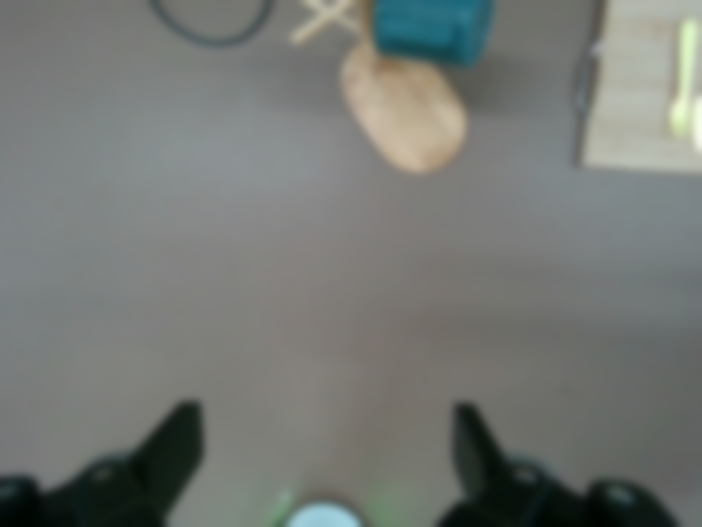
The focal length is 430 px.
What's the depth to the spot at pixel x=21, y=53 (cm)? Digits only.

66.4

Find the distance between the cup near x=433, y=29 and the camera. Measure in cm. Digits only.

39.1

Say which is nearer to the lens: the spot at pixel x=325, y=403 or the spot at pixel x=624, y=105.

spot at pixel x=624, y=105

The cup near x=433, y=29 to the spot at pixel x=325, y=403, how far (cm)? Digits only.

57.7

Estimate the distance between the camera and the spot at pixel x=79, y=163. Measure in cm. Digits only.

68.6

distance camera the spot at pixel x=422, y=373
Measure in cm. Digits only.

70.9

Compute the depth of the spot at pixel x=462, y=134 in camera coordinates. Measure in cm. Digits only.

63.8

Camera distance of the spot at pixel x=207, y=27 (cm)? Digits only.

64.4

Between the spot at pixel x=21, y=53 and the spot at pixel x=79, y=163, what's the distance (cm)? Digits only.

18.3

